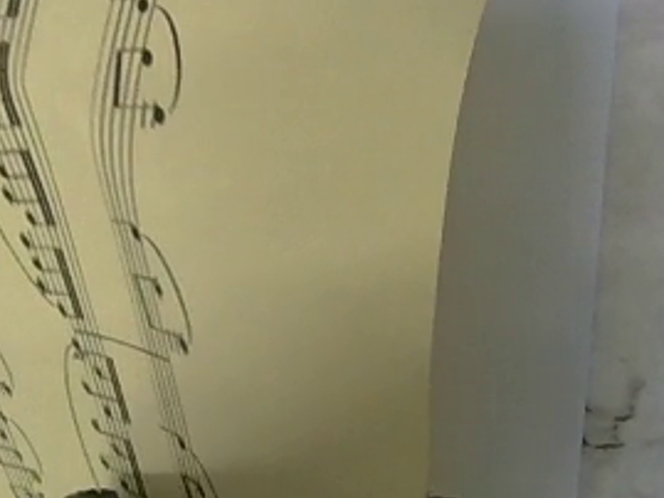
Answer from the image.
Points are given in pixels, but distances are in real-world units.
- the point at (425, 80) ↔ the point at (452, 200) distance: 26 millimeters
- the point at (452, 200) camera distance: 152 millimeters
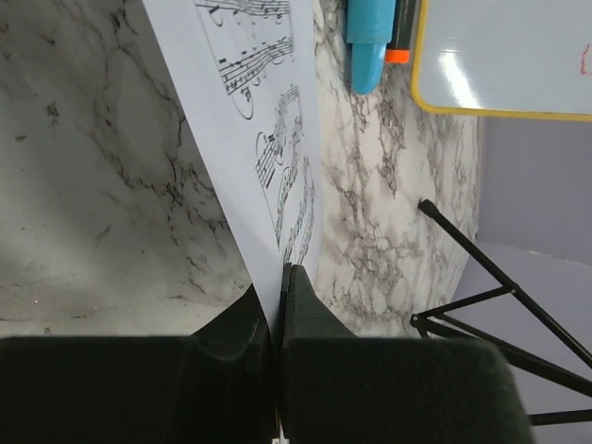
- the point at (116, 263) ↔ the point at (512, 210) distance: 902 millimeters
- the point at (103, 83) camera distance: 148 millimeters
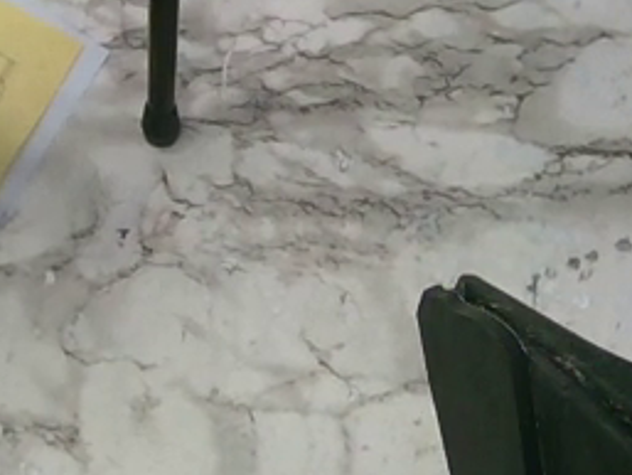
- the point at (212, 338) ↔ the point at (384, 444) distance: 90 millimeters
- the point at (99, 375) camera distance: 449 millimeters
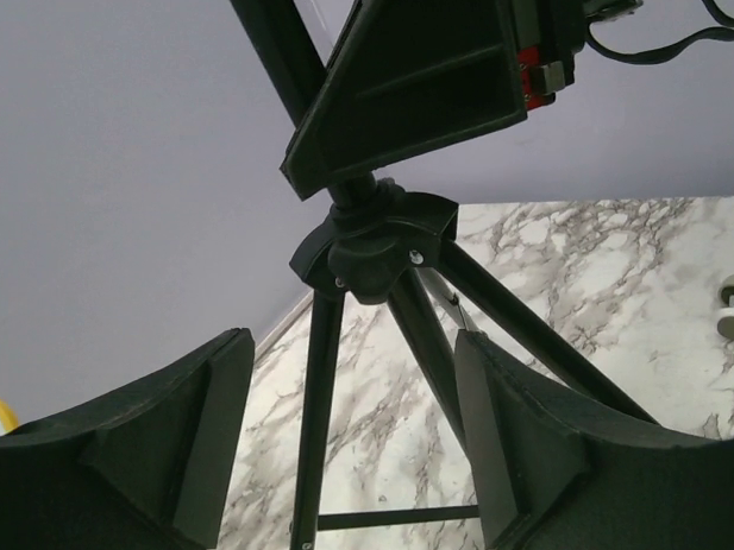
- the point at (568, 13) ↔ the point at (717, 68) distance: 459 millimeters
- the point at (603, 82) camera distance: 540 millimeters
